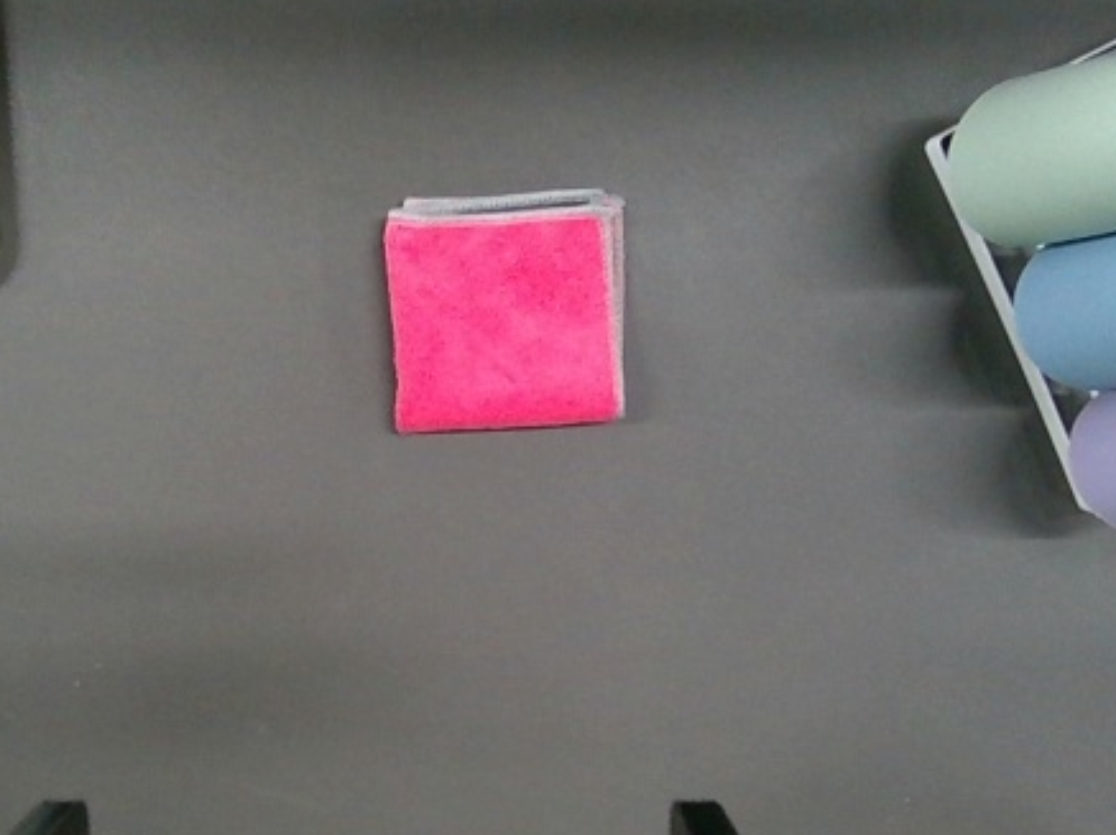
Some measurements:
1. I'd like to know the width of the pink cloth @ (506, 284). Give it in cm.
I'd estimate 12 centimetres.
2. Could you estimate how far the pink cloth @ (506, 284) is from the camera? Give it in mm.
Looks like 514 millimetres.
